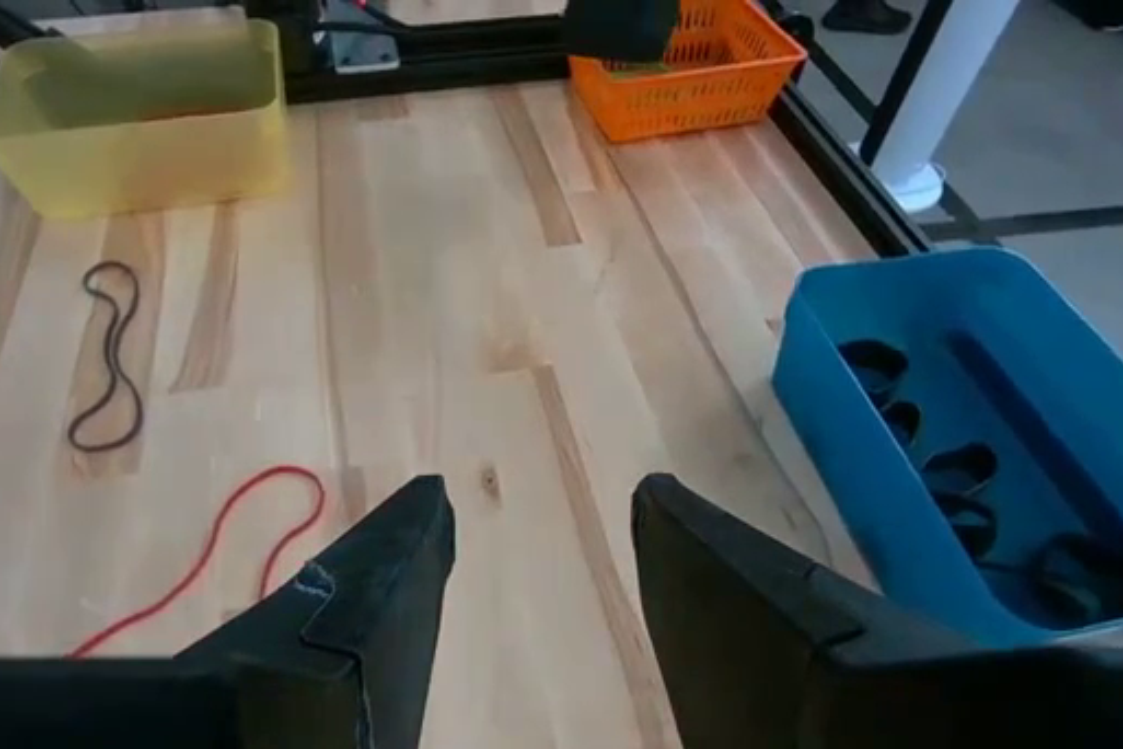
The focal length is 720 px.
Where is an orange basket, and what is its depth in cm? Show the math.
Pixel: (627, 99)
Edges: (572, 83), (802, 49)
Apparent size = √((802 - 572)² + (83 - 49)²) = 232 px
True size ≈ 16.4 cm
Distance = focal length · true size / apparent size = 720 · 16.4 / 232 = 50.9 cm
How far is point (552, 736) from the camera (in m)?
0.278
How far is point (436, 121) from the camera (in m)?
0.546
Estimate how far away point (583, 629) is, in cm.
30.5
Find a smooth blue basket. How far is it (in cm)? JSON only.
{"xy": [1021, 384], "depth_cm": 36.2}
